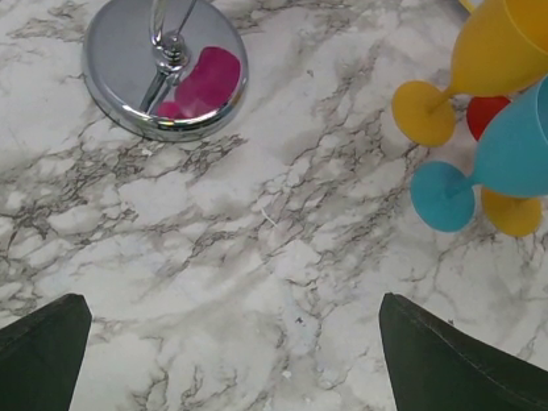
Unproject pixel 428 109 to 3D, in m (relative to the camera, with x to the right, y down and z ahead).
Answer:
(0.161, -0.099, 0.550)

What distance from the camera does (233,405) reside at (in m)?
0.404

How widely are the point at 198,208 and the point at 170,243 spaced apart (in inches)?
1.54

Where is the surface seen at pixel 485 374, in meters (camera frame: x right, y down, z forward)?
(0.036, 0.029, 0.086)

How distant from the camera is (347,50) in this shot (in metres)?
0.548

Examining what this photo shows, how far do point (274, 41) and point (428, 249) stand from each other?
0.255 metres

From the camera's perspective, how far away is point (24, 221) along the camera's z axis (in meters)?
0.397

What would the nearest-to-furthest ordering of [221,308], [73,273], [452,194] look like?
[73,273] → [221,308] → [452,194]

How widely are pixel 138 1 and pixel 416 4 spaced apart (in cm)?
31.4

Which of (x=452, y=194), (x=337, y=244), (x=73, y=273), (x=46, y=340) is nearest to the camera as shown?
(x=46, y=340)

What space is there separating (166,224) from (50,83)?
15.6 cm

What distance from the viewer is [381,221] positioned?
0.498 metres

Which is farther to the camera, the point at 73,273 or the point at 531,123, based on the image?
the point at 73,273

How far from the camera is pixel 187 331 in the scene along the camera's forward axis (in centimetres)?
41.0

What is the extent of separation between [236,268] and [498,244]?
27.9cm

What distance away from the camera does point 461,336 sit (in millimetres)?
108

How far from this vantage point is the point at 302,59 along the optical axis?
1.727 feet

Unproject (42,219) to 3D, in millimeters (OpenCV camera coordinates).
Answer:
(-183, 11, 402)

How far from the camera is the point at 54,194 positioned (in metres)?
0.411

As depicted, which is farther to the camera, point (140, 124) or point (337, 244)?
point (337, 244)

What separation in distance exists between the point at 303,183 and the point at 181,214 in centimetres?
11.9

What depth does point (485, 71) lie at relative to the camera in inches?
17.00

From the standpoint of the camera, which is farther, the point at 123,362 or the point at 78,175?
the point at 78,175
